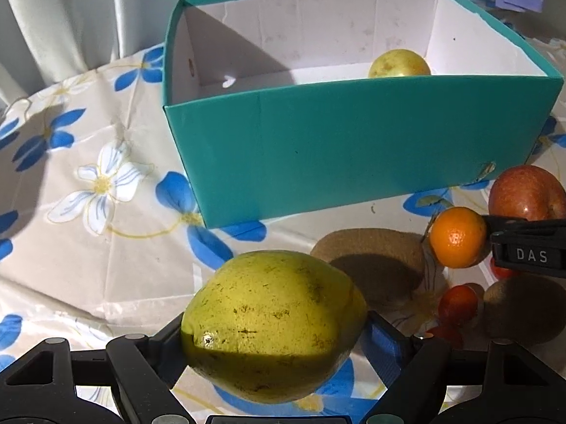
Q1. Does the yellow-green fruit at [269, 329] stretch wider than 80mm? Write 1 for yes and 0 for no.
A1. 0

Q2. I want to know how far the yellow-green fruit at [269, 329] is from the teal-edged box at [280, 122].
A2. 126mm

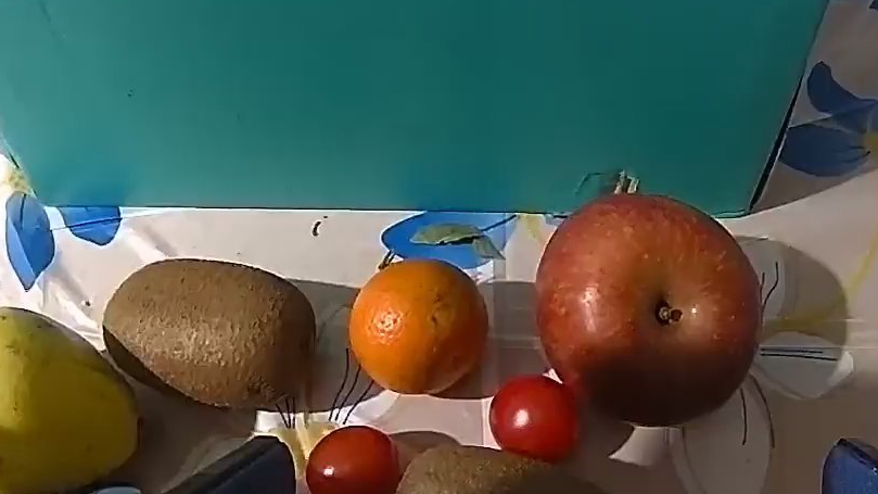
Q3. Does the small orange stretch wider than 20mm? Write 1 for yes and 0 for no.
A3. 1

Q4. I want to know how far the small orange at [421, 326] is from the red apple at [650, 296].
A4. 64mm

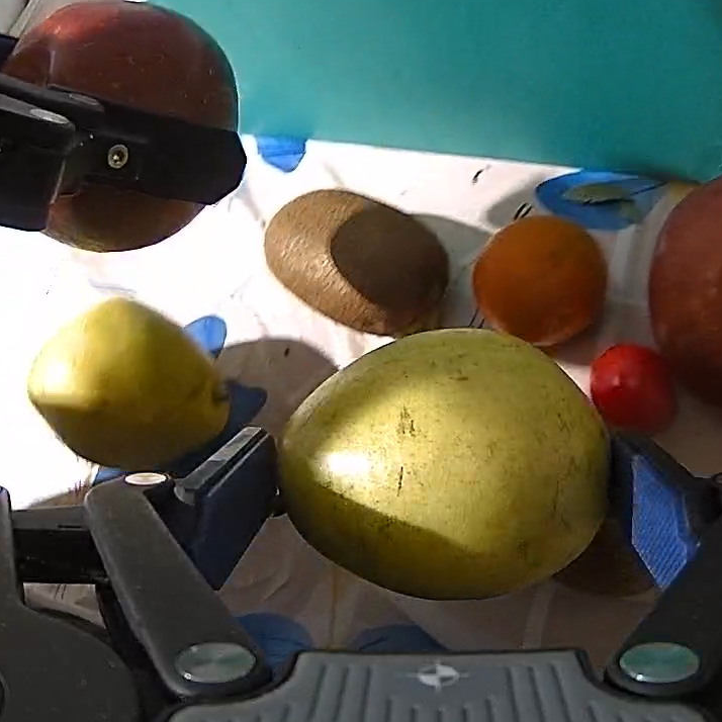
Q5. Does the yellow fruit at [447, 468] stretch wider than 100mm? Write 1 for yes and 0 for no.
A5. 0

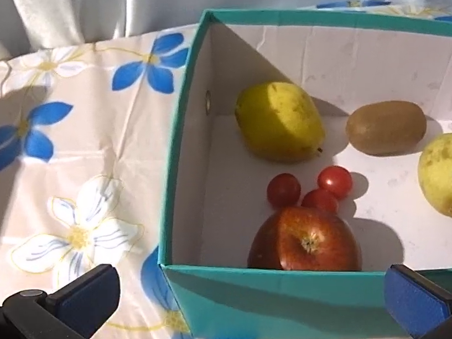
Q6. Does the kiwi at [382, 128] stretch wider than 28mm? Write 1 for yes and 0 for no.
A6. 1

